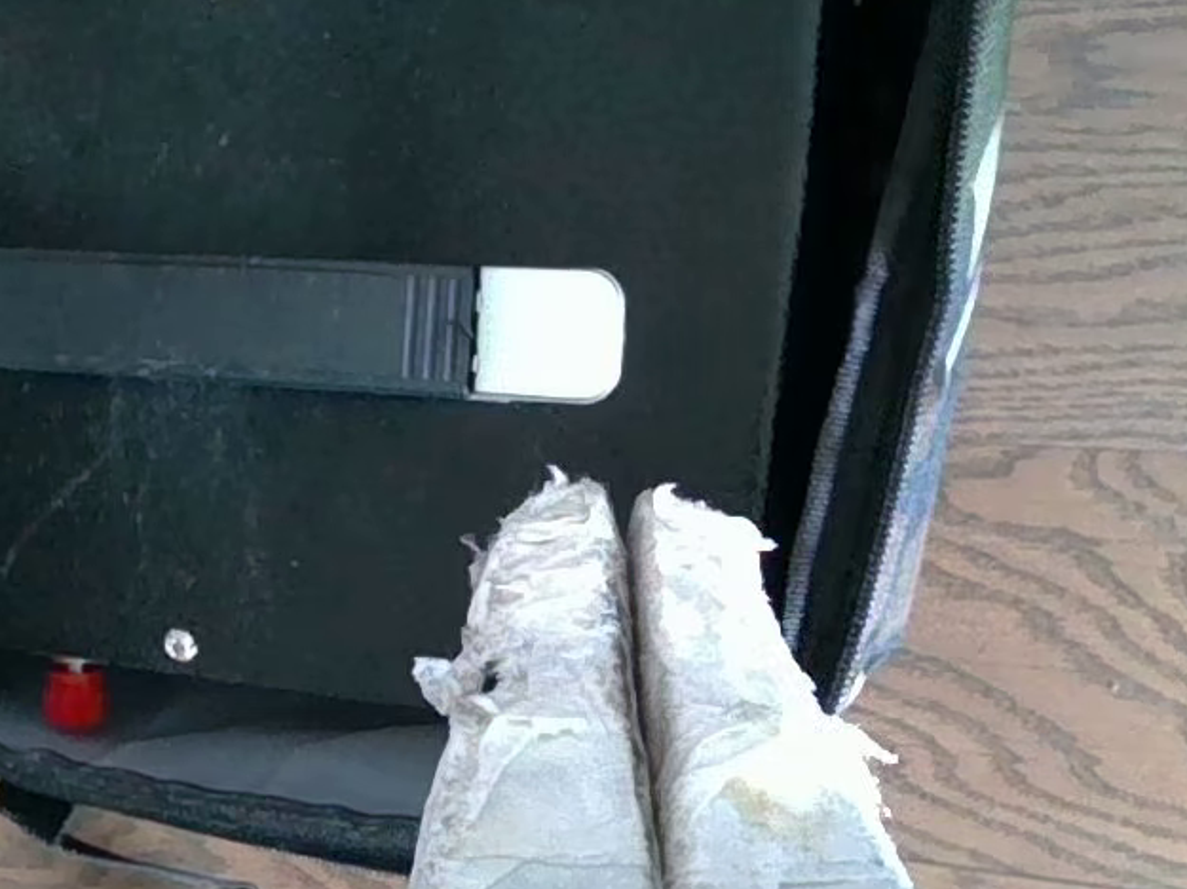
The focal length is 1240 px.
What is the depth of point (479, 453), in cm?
25.5
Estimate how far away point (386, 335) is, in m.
0.246
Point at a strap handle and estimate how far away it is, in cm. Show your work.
Position in the image: (188, 320)
Edge pixels: (228, 383), (232, 260)
Apparent span = √((232 − 228)² + (383 − 260)²) = 123 px
True span ≈ 2.5 cm
Depth = focal length × true span ÷ apparent span = 1240 × 2.5 ÷ 123 = 25.2 cm
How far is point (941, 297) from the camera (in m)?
0.215
